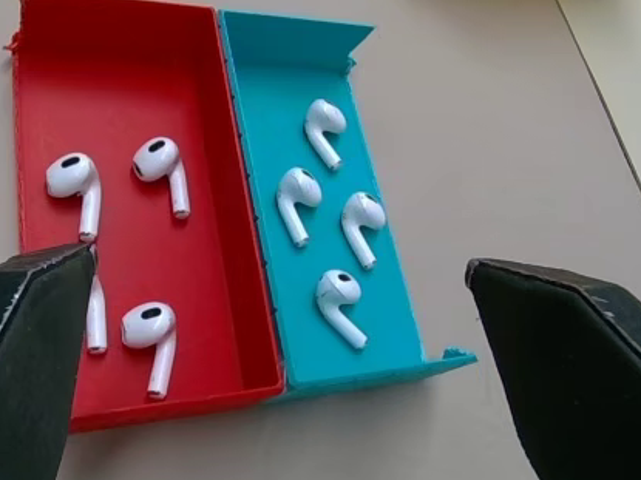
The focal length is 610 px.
Is the earbuds at (159, 162) set back farther from the camera than the spot at pixel (579, 371)? Reply YES or NO.
=> YES
Give the 3D distance separating the spot at pixel (579, 371) and the earbuds at (159, 162).
=> 0.167 m
Is the spot at pixel (402, 2) out past 0.2 m from the camera? Reply YES or NO.
=> YES
i need the depth for the spot at pixel (606, 310)
=> 0.077 m
Please report the distance between the lens and the spot at pixel (512, 357).
=> 0.096 m
Which one's nearer, the spot at pixel (98, 326) or the spot at pixel (400, 111)?
=> the spot at pixel (98, 326)
